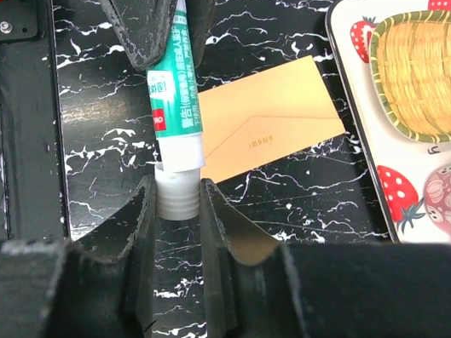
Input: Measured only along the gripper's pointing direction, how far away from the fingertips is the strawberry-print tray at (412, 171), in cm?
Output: About 16 cm, forward only.
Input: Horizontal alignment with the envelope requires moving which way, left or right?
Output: Going by the photo, right.
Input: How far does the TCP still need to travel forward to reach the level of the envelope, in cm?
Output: 21 cm along the approach axis.
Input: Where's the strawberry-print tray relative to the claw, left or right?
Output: Confirmed: right.
